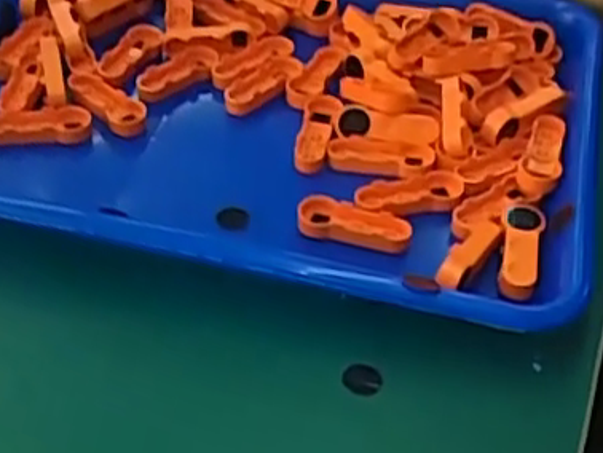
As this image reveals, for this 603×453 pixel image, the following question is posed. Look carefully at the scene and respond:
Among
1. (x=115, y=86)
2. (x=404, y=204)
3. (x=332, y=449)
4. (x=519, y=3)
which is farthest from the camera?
(x=519, y=3)

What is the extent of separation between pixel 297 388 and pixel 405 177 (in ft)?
0.408

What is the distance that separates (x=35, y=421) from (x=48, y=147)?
0.482ft

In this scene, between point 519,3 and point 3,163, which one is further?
point 519,3

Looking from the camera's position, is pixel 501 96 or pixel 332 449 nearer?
pixel 332 449

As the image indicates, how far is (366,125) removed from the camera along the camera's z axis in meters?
0.457

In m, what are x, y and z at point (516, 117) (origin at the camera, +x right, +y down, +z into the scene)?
(0.102, -0.052, 0.461)

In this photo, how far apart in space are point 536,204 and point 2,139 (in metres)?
0.249

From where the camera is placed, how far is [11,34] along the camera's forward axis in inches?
19.86

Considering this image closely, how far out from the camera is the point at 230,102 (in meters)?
0.483

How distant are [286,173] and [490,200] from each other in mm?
96

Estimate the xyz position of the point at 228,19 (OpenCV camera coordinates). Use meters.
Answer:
(-0.040, -0.113, 0.527)

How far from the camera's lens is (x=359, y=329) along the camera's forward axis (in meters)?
0.383

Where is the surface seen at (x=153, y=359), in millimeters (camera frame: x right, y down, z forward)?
(-58, 52, 374)

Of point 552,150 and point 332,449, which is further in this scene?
point 552,150

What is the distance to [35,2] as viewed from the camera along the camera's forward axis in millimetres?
512

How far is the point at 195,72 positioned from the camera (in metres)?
0.496

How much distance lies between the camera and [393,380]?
14.75 inches

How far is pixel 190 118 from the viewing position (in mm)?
491

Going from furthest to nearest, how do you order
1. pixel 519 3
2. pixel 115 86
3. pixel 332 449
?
pixel 519 3 > pixel 115 86 > pixel 332 449

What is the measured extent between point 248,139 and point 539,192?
0.141 metres

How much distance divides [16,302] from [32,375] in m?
0.033

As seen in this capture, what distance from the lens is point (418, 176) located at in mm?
446
